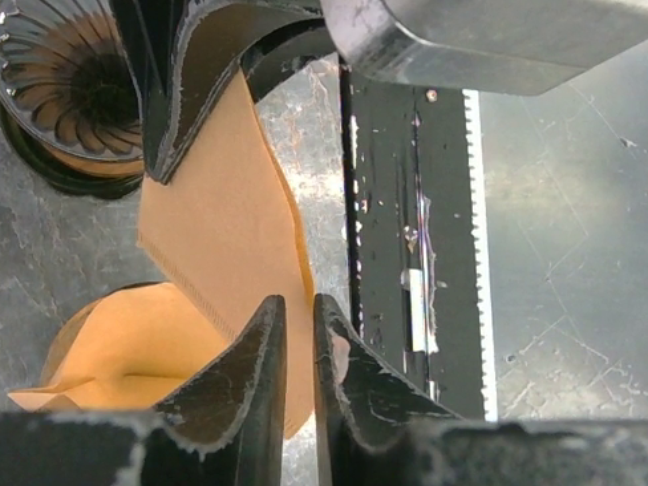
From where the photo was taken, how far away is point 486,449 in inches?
1.30

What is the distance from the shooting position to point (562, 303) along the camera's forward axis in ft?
1.796

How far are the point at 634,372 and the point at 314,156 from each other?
38.0 centimetres

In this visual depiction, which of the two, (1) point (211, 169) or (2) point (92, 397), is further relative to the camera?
(2) point (92, 397)

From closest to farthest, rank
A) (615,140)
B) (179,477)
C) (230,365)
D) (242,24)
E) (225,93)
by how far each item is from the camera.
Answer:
(179,477)
(230,365)
(242,24)
(225,93)
(615,140)

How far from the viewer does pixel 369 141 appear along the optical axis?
1.626 feet

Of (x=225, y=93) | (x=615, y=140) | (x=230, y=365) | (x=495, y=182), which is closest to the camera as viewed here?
(x=230, y=365)

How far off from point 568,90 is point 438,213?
7.79 inches

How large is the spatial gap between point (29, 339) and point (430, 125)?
1.202 feet

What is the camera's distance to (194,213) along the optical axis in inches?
7.72

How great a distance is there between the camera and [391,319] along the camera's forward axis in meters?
0.489

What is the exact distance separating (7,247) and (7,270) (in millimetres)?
16

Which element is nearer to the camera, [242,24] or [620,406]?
[242,24]

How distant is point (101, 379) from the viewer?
1.009 ft

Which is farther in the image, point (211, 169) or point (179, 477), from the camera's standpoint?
point (211, 169)

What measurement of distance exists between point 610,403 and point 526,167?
0.238 m

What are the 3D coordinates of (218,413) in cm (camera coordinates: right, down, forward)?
(-1.4, 2.3, 7.6)

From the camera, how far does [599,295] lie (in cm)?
56.2

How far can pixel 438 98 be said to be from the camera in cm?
51.9

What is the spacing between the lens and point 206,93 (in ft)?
0.525

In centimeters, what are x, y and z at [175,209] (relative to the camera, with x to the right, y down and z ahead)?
(-5.4, -1.2, 20.6)

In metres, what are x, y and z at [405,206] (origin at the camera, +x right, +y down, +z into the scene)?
(0.070, -0.032, 0.502)

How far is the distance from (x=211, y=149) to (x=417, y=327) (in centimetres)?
35.3
